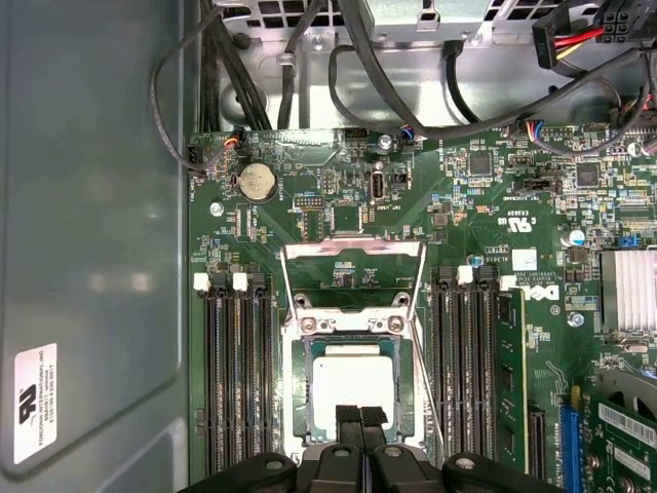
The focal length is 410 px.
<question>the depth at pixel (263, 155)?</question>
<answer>0.228m.</answer>
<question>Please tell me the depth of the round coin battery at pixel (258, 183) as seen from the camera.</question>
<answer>0.221m.</answer>
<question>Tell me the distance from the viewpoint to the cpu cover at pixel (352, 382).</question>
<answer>0.212m.</answer>
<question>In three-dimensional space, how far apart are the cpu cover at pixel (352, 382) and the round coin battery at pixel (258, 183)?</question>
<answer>0.118m.</answer>
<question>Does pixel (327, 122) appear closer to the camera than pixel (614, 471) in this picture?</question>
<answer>No.</answer>
